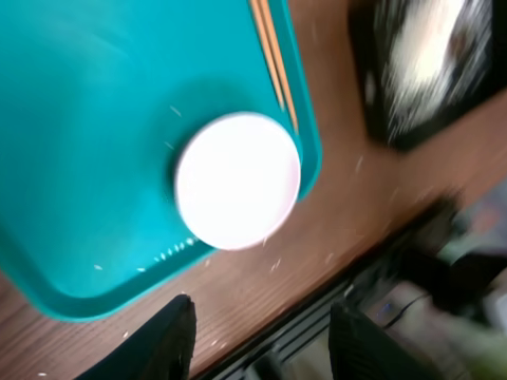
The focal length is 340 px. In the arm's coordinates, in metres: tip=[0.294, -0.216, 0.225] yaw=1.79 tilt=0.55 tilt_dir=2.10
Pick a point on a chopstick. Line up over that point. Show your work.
Chopstick: pixel (278, 63)
Spot straight below the gripper: (124, 159)
Offset right in the image ~ 0.148 m
Offset up in the image ~ 0.082 m
Image right, in the arm's axes = (cos(yaw), sin(yaw)) = (cos(1.79), sin(1.79)) = (-0.217, 0.976)
Image up, in the arm's axes = (-sin(yaw), cos(yaw)) = (-0.976, -0.217)
Move = offset right * image right + offset up * image up = 0.148 * (-0.217, 0.976) + 0.082 * (-0.976, -0.217) = (-0.112, 0.127) m
New position = tip + move = (0.294, -0.216) + (-0.112, 0.127) = (0.182, -0.089) m
Distance to move = sqrt((-0.112)**2 + 0.127**2) = 0.169 m
Lined up before moving (within 0.02 m)? 0.169 >= 0.02, so no
